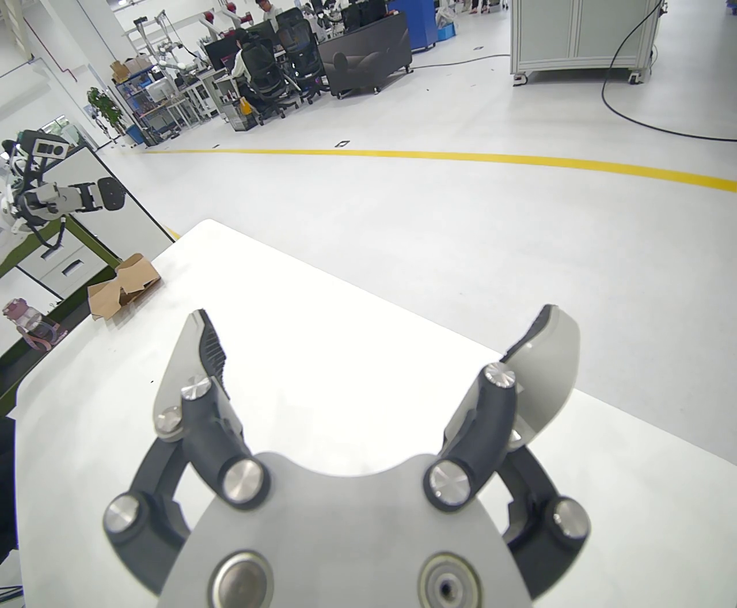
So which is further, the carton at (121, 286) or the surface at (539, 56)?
surface at (539, 56)
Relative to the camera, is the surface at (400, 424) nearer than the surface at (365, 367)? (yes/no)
yes
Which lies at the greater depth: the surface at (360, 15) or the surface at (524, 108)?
surface at (360, 15)
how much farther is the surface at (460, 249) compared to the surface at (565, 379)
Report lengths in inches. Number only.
46.3
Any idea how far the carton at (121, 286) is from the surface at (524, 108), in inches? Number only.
104.9
